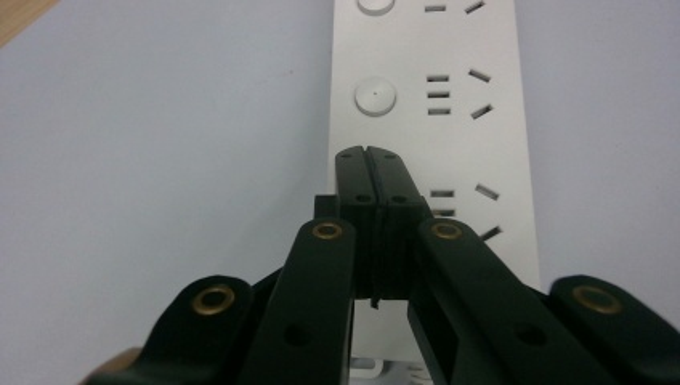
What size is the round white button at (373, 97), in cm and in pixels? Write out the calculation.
True span: about 1.5 cm
Edges: (355, 97), (395, 97)
Apparent span = 395 - 355 = 40 px
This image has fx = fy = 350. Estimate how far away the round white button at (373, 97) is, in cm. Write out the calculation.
Distance = focal length * true span / apparent span = 350 * 1.5 / 40 = 13.1 cm
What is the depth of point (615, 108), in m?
0.15
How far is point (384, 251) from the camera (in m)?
0.09
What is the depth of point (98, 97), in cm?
19.1
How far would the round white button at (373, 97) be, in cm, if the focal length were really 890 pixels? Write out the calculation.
Distance = focal length * true span / apparent span = 890 * 1.5 / 40 = 33.4 cm
